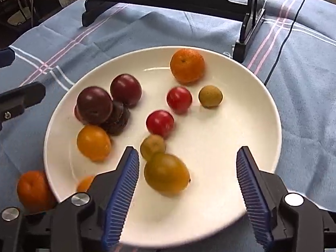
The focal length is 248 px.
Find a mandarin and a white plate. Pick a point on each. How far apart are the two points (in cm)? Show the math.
Mandarin: at (186, 67), depth ≈ 30.3 cm
White plate: at (226, 202), depth ≈ 20.2 cm
Difference in the image plane ≈ 13.3 cm
Depth difference = 30.3 − 20.2 = 10.1 cm
Total distance = √(difference in the image plane² + depth difference²) = √(13.3² + 10.1²) = 16.7 cm
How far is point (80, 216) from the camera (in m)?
0.067
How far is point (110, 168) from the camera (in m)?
0.242
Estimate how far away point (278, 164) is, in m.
0.240
